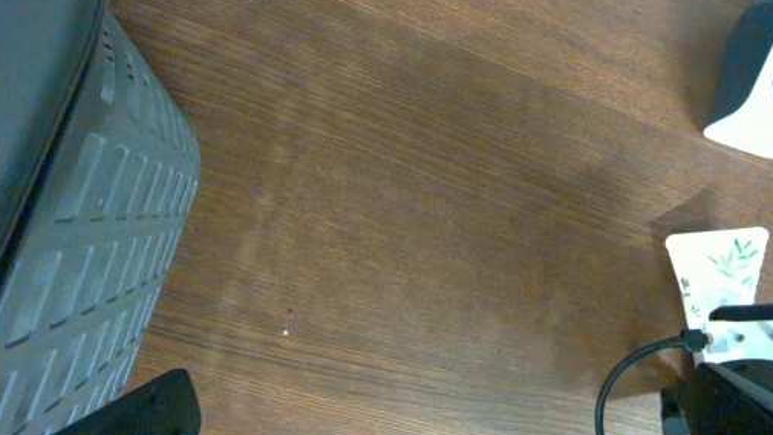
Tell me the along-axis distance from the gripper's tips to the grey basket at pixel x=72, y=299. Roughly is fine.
7 cm.
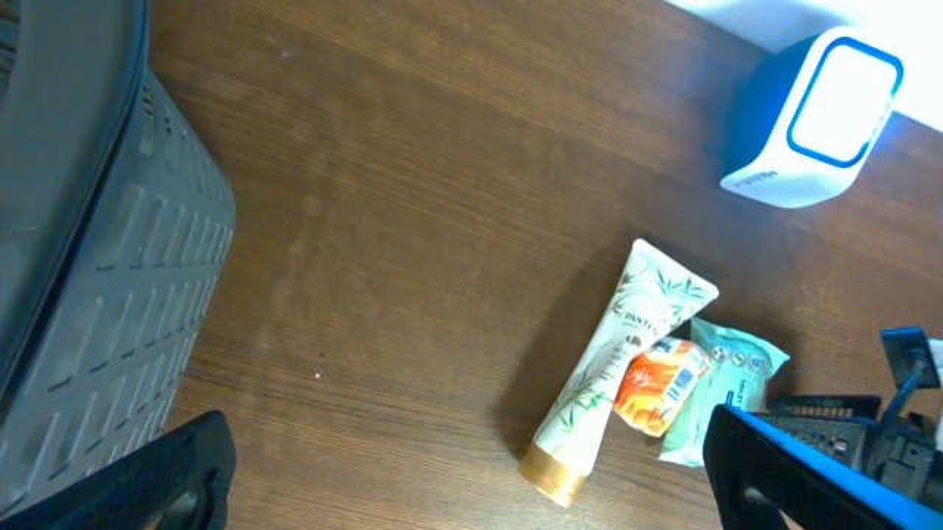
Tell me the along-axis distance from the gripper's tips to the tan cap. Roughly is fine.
18 cm.
